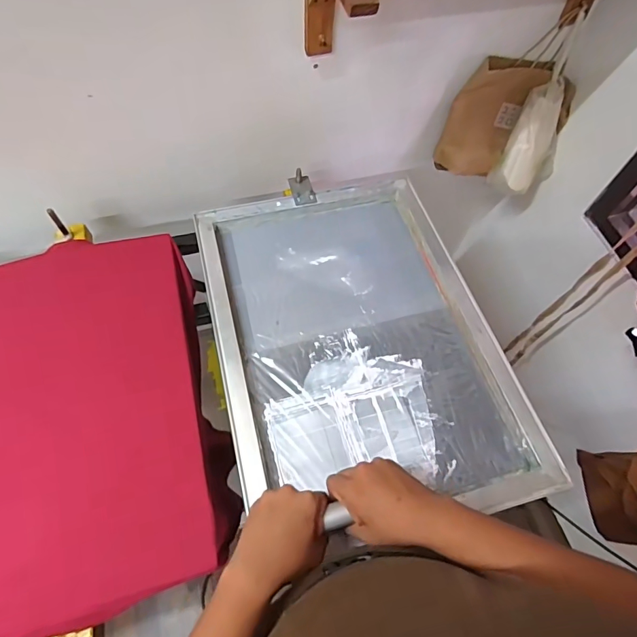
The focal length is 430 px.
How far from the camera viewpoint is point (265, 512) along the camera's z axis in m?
0.469

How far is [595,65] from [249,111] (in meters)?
0.742

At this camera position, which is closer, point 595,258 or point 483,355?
point 483,355

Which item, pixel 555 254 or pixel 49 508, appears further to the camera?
pixel 555 254

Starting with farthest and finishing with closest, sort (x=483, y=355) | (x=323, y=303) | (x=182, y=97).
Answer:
(x=182, y=97)
(x=323, y=303)
(x=483, y=355)

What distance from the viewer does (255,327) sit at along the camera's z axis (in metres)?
0.756

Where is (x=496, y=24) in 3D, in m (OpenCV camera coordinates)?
(0.361, -0.596, 0.870)

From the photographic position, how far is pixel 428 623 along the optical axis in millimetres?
278

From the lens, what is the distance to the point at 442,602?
299mm

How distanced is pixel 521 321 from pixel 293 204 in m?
0.860

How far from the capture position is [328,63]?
0.860 m

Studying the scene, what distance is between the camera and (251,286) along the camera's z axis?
0.800 m

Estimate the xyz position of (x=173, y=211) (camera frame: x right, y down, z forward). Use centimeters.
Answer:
(-36.3, -26.8, 106.4)

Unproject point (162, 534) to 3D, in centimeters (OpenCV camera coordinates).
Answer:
(-22.7, 31.6, 62.2)

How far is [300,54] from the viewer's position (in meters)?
0.816

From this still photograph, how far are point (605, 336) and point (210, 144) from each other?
1.038 m

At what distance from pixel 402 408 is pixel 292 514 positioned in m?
0.287

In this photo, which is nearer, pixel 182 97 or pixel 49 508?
pixel 49 508

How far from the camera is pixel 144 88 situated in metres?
0.843

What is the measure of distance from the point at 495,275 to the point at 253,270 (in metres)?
0.894

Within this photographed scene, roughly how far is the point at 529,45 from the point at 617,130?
258mm

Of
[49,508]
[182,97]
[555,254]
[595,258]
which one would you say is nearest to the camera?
[49,508]

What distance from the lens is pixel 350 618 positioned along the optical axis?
320 mm
